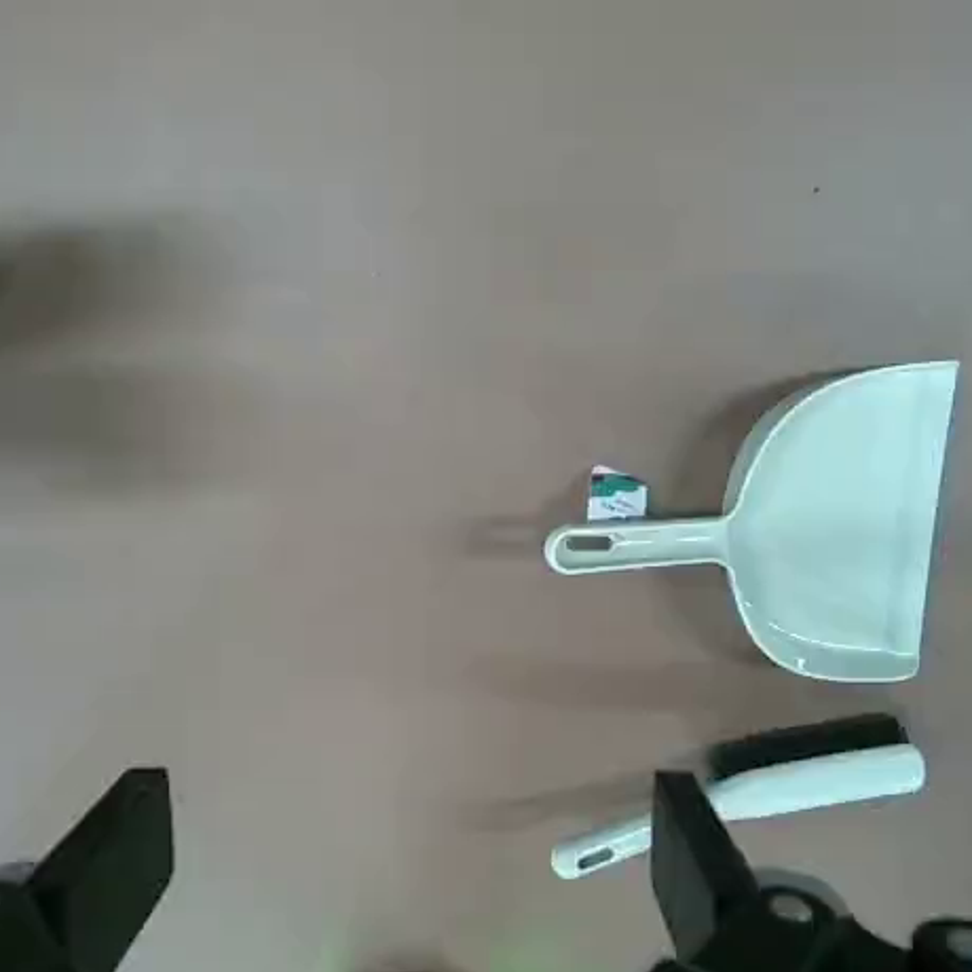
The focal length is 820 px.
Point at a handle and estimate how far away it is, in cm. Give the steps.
Pixel: (599, 548)
Endpoints: (545, 551), (722, 538)
Span in pixels = sqrt((722 - 545)**2 + (551 - 538)**2) = 177 px
Actual span ~ 11.8 cm
Depth = focal length * actual span / span in pixels = 820 * 11.8 / 177 = 54.7 cm
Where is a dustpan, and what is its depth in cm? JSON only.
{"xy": [820, 537], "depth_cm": 59.0}
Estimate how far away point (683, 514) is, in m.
0.606
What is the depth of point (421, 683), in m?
0.644
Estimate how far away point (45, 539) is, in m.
0.627
